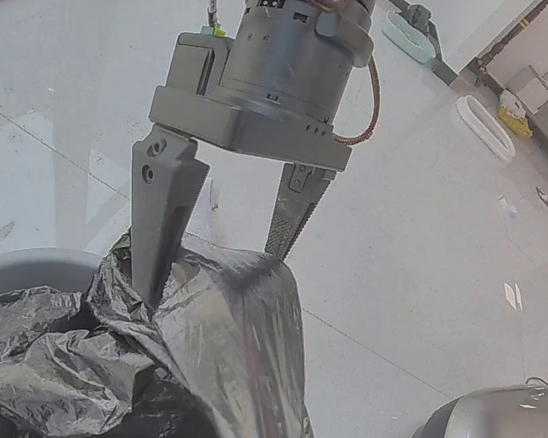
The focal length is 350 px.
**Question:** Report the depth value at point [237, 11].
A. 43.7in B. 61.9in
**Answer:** A

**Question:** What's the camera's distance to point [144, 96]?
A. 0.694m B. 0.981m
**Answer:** A

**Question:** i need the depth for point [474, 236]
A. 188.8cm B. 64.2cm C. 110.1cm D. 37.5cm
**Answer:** C

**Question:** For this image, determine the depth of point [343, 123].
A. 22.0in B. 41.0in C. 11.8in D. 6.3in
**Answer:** B

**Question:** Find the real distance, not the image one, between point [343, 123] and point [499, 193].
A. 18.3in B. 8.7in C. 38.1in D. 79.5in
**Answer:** C

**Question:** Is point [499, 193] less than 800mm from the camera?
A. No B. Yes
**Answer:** A

